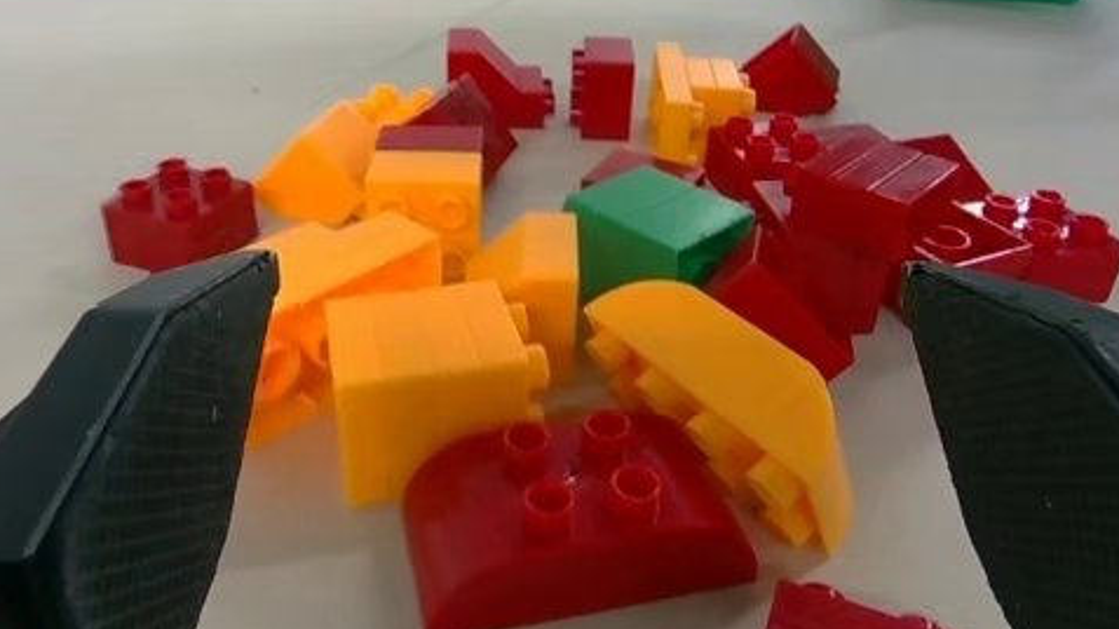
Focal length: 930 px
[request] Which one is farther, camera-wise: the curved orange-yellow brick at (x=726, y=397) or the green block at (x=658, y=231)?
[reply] green block
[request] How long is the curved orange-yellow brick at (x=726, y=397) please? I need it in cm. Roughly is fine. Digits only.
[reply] 6
